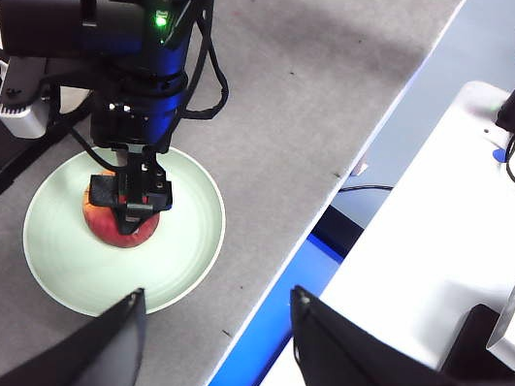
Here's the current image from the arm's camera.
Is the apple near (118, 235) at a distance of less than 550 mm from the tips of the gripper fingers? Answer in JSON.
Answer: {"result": true}
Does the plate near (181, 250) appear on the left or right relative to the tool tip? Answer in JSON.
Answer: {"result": "left"}
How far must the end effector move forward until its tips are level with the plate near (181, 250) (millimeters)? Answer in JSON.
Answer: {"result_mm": 303}
